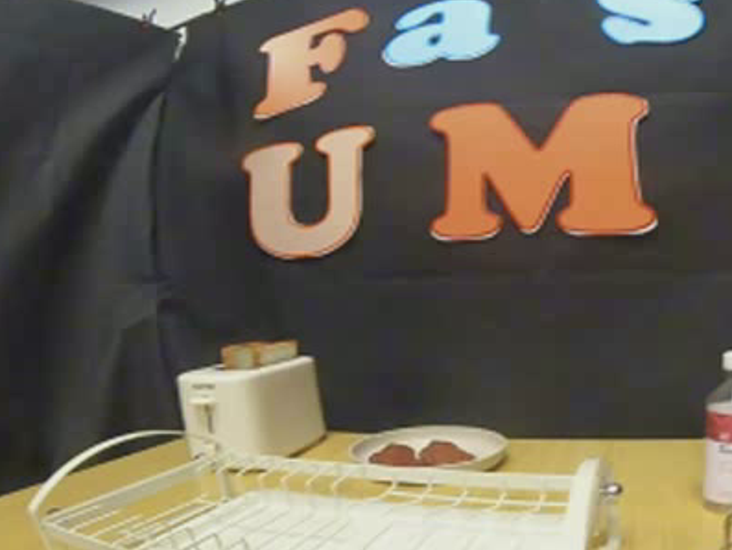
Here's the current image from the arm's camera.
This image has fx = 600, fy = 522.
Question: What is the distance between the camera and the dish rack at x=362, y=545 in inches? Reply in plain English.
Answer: Roughly 17.5 inches.

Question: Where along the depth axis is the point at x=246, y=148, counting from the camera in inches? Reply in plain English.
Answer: Its depth is about 44.6 inches.

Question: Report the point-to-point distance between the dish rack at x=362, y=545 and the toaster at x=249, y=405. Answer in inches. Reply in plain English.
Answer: About 12.4 inches.

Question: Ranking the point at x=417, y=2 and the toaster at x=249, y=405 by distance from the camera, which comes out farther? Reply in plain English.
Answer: It would be the point at x=417, y=2.

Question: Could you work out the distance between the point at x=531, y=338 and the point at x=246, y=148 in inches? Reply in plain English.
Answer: Looks like 26.7 inches.

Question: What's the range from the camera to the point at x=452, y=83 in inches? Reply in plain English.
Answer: 36.8 inches, roughly.

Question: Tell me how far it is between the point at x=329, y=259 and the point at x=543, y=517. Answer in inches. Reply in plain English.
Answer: 25.3 inches

